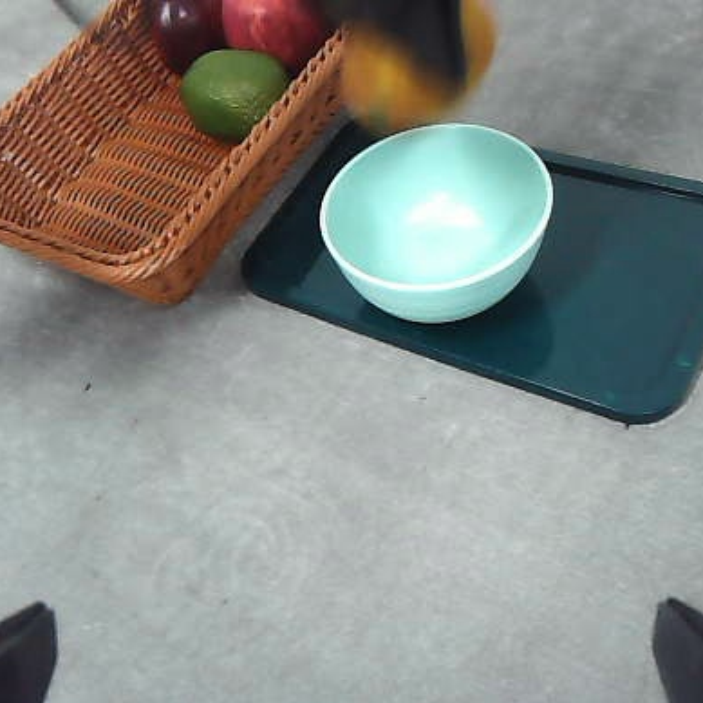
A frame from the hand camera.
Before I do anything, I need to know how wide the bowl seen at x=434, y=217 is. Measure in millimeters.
About 119 millimeters
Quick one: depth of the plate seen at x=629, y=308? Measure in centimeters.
About 43.1 centimeters
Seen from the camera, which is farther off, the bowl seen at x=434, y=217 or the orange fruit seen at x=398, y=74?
The bowl
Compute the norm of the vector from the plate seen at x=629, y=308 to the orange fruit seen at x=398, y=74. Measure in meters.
About 0.188 meters
